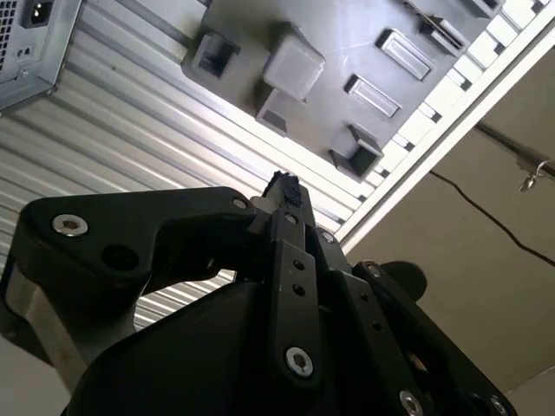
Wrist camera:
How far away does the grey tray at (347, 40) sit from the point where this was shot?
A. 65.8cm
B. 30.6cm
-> B.
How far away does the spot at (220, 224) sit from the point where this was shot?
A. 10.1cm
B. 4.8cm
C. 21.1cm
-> A.
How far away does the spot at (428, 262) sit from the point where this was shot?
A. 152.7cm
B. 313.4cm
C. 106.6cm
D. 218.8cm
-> A.
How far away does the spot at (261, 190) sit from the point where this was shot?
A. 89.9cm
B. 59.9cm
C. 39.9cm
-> C.
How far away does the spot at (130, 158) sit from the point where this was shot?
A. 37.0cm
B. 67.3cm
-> A.
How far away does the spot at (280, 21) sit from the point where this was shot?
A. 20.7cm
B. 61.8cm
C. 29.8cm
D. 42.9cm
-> C.
